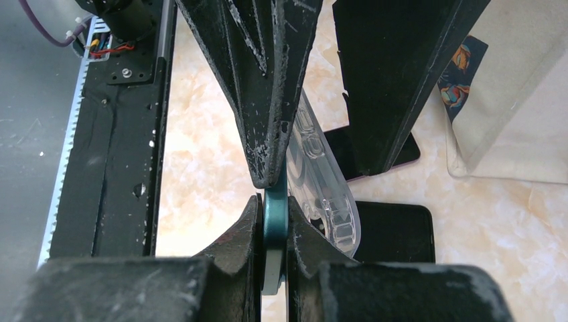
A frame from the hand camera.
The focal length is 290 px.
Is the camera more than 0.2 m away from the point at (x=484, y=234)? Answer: yes
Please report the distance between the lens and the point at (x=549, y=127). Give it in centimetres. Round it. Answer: 28
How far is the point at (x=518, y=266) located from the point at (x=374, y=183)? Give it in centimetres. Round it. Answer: 18
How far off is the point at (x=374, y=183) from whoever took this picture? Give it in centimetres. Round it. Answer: 36
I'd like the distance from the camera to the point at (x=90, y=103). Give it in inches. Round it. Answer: 16
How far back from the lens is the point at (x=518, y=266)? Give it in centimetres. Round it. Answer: 32
